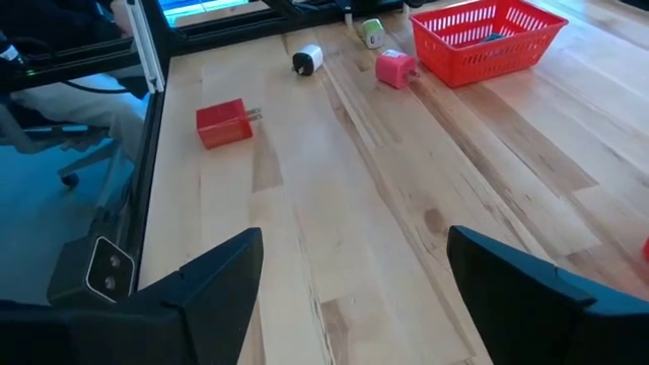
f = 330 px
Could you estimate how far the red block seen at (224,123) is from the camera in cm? 36.1 cm
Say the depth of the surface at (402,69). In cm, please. 39.9 cm
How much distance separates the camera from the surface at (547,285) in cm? 6.6 cm
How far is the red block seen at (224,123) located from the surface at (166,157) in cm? 8.0 cm
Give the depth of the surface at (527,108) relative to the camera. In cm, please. 36.7 cm
